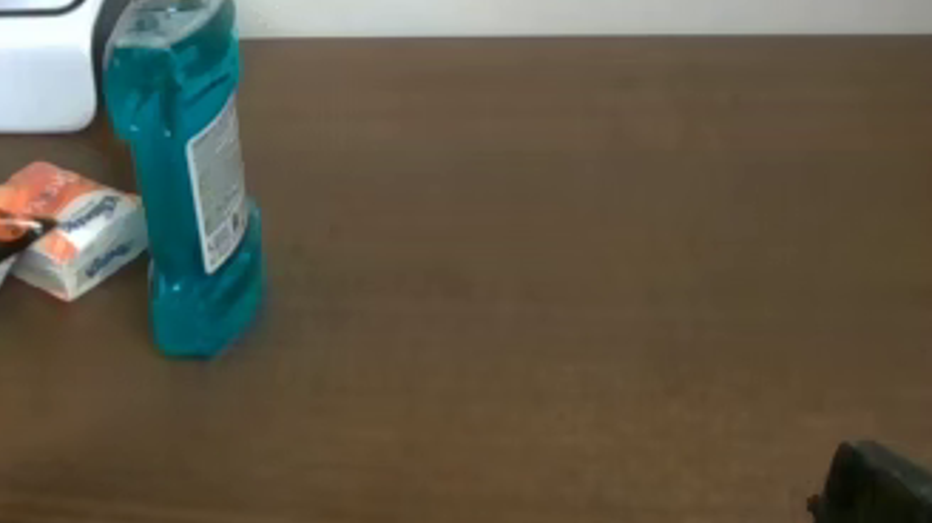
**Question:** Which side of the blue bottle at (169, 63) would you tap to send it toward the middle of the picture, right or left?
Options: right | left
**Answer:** left

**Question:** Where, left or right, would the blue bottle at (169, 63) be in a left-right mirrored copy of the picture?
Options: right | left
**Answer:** right

